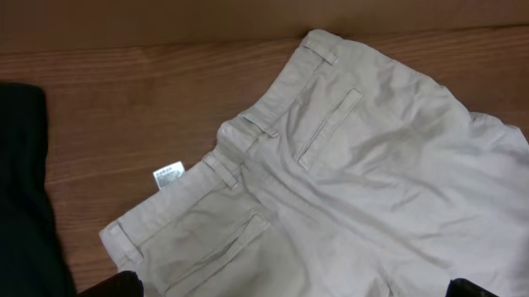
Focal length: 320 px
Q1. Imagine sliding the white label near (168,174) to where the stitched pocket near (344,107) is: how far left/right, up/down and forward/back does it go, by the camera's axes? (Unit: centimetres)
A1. 22.8 cm to the right, 9.3 cm up, 3.5 cm forward

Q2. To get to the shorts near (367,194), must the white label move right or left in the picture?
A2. right

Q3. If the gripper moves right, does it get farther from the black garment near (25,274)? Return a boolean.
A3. true

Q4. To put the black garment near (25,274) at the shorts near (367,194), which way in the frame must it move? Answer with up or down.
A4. up

